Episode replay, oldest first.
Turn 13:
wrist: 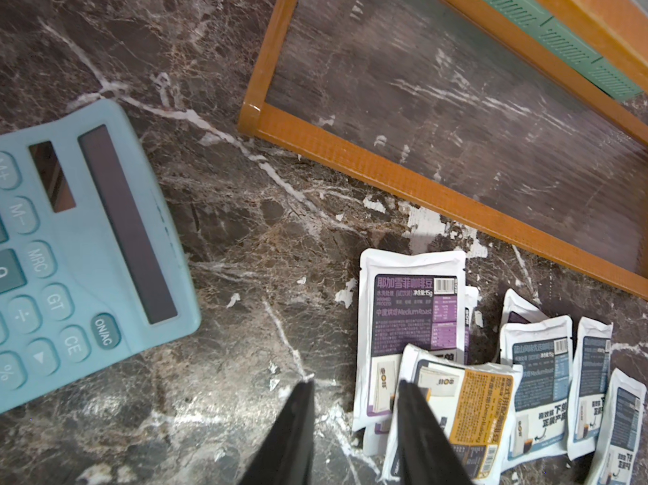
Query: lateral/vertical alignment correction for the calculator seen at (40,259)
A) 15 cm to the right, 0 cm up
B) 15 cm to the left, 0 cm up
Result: B
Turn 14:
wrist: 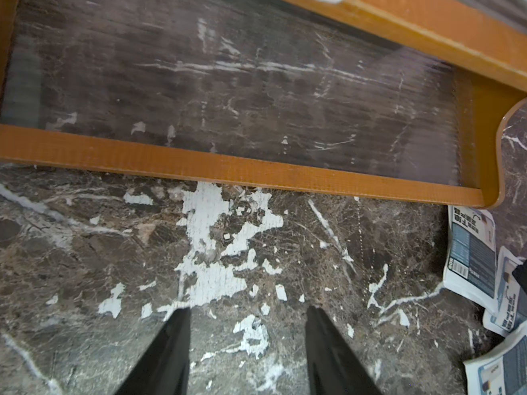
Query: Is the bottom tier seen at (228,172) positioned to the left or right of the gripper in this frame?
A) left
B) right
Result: A
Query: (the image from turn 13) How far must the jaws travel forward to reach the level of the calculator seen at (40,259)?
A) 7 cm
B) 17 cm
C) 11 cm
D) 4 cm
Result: A
